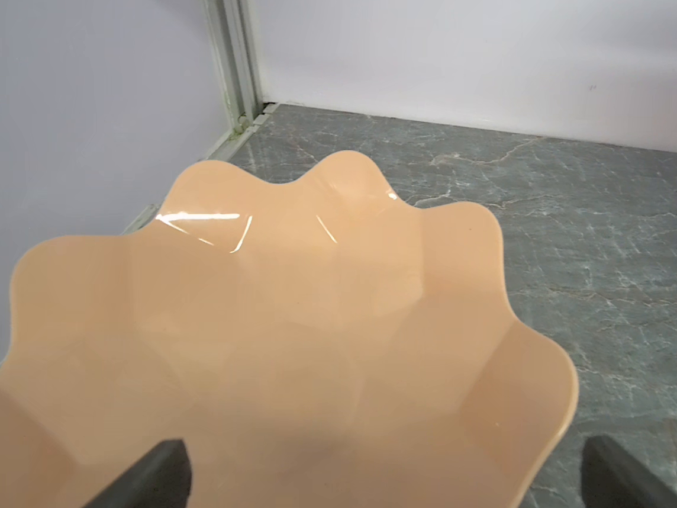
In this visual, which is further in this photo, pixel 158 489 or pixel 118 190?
pixel 118 190

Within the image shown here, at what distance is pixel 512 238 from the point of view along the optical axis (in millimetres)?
302

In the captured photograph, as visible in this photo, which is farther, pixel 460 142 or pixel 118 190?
pixel 460 142

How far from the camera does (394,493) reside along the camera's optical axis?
0.173 metres

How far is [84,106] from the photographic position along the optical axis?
12.83 inches

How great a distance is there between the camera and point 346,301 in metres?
0.249

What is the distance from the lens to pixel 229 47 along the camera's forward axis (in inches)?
17.98

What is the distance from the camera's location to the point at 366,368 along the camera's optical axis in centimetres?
22.5

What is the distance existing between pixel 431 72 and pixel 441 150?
0.305ft

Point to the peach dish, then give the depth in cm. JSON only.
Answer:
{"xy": [293, 317], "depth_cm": 25.1}

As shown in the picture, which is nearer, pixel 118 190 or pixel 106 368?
pixel 106 368

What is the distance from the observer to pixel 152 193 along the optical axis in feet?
1.329

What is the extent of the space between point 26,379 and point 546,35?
1.523ft

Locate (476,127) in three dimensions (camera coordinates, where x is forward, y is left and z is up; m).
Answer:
(0.448, -0.163, 0.139)

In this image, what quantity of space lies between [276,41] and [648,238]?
407mm

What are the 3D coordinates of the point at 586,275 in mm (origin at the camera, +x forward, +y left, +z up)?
(271, -178, -14)

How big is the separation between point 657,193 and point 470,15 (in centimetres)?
23.6

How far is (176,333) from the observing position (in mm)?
236
